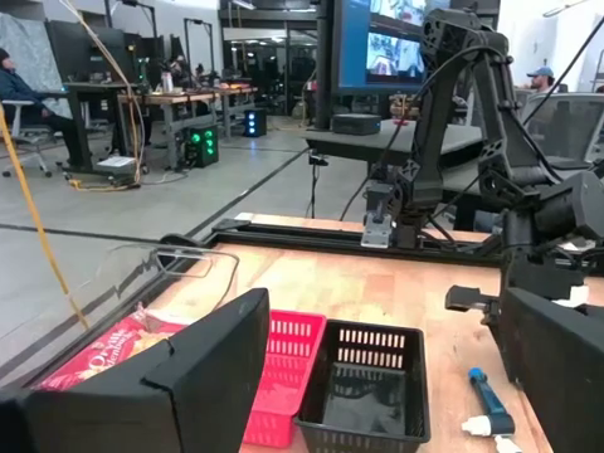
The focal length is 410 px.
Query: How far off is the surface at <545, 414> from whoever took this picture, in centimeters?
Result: 8.1 centimeters.
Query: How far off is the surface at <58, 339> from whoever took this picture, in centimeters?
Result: 49.0 centimeters.
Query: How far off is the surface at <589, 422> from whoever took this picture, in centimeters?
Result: 6.7 centimeters.
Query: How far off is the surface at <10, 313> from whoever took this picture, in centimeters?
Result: 207.0 centimeters.
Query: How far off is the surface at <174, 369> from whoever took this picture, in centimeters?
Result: 6.5 centimeters.
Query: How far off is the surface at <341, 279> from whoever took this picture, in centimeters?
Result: 66.8 centimeters.
